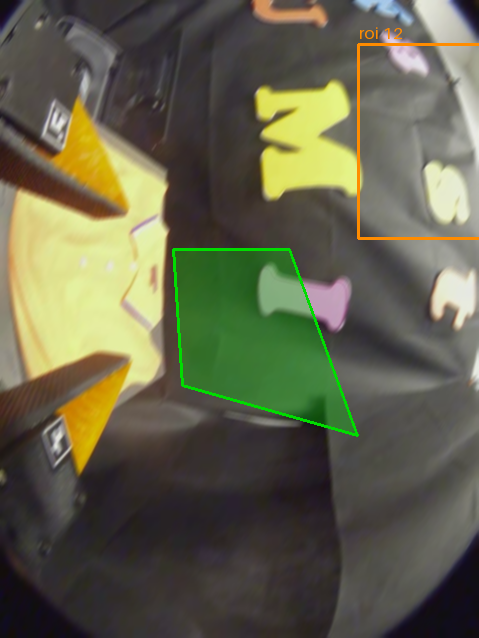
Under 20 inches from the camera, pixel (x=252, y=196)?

No.

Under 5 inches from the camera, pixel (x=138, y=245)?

No.

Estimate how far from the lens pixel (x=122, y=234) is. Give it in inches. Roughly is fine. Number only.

11

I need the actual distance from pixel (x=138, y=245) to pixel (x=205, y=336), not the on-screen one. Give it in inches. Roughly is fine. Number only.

19

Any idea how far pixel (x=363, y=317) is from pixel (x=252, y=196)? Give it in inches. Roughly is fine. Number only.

18

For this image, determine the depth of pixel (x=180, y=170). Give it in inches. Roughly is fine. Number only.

29

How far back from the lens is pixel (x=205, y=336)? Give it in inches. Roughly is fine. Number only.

30

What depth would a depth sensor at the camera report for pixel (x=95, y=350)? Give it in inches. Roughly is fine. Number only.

10

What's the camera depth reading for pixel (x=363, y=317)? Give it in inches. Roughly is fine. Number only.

25

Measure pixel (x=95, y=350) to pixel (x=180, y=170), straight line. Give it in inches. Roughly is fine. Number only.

28

